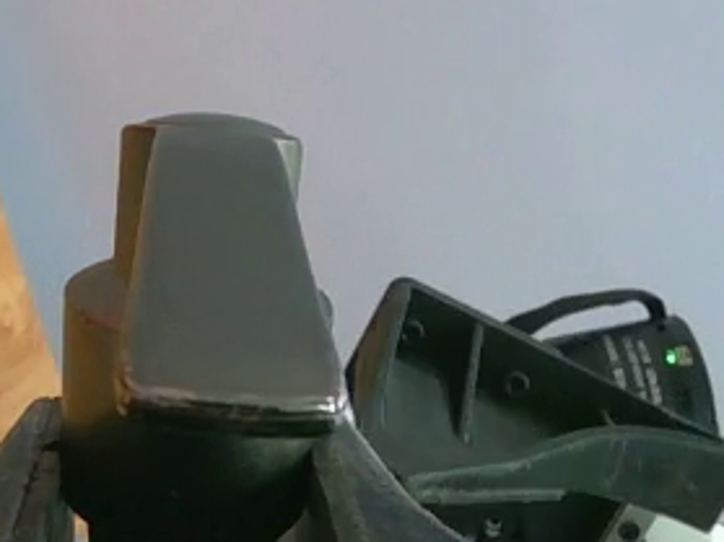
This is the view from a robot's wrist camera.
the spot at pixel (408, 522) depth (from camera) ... 10.5 cm
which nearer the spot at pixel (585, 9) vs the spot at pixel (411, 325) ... the spot at pixel (411, 325)
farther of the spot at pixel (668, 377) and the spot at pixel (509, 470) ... the spot at pixel (668, 377)
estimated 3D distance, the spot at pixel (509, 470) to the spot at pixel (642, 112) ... 61.5 cm
